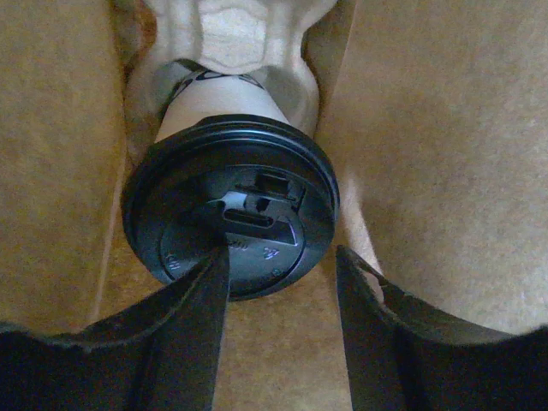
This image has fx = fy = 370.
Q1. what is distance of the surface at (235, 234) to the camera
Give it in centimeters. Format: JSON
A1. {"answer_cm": 14.5}

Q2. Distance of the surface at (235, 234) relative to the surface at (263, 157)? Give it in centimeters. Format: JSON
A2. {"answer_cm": 3.2}

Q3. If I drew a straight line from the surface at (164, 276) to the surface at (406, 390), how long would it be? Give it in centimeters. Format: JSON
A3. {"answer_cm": 11.5}

